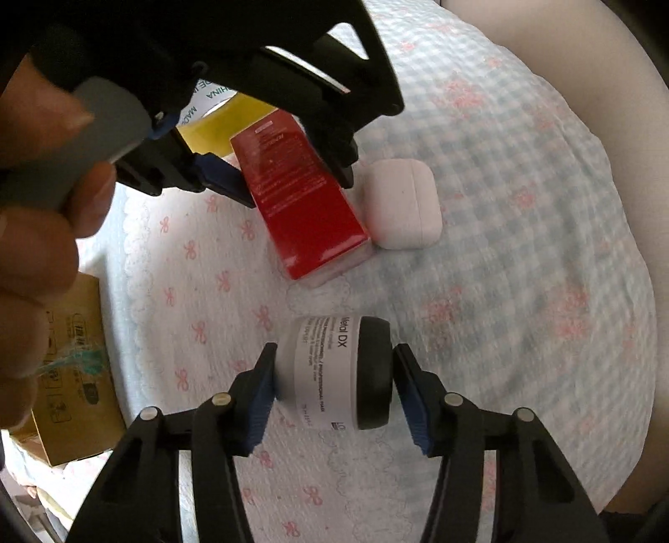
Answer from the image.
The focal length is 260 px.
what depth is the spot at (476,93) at Around 150 millimeters.
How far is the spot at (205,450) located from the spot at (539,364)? Around 168 millimeters.
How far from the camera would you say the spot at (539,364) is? Around 113 millimeters.
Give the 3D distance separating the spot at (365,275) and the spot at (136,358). Around 176 millimeters.
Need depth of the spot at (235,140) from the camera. Around 119 millimeters.
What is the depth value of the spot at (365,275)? Around 137 millimeters.
